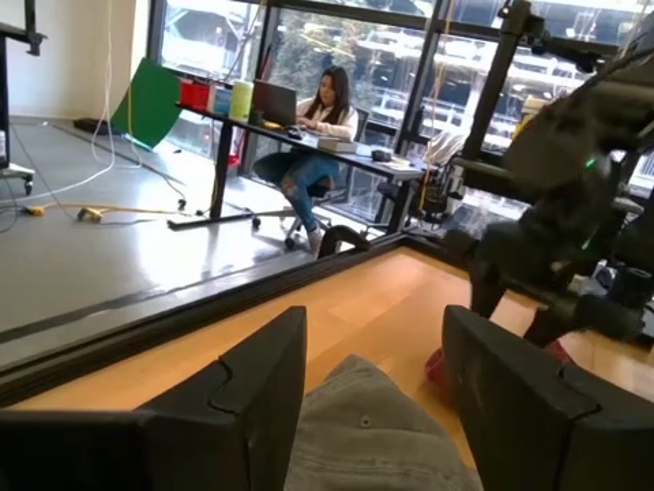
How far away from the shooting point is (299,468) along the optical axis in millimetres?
268

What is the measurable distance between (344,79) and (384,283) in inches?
112.90

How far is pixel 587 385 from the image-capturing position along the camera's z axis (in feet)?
0.221

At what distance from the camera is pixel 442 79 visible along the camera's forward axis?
358.9 cm

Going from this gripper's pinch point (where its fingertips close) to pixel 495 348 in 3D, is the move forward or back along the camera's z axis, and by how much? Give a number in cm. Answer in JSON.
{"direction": "back", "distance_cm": 3.0}

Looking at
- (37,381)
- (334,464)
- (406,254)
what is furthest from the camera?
(406,254)

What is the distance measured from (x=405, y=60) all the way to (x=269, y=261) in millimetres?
2104

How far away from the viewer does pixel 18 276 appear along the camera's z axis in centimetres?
208.8

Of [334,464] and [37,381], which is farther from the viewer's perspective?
[37,381]

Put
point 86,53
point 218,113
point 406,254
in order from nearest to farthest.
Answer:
point 406,254 < point 218,113 < point 86,53

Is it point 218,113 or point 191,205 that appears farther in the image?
point 191,205

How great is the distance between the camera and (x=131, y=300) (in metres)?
2.126

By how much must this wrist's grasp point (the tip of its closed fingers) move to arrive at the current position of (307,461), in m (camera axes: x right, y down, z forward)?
(-0.023, 0.113, 0.161)

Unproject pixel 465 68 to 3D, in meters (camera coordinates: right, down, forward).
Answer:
(1.101, -1.404, 3.501)

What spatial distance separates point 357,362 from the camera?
0.315m

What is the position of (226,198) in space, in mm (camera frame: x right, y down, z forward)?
(-852, -399, 3769)

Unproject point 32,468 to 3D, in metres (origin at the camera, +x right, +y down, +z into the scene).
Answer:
(-0.024, 0.018, 0.035)

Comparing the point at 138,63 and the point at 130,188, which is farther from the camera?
the point at 138,63

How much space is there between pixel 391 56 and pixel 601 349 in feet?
11.924

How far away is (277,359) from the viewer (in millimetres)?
73

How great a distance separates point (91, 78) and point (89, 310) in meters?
3.895

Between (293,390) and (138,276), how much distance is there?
2486mm

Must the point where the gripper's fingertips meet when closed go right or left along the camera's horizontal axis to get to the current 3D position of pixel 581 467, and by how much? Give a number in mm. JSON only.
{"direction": "right", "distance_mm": 21}

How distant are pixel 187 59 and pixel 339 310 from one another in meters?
5.070

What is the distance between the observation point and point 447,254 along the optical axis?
797mm

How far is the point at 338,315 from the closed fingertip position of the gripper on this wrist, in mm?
410

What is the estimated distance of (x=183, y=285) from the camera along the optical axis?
7.796 ft
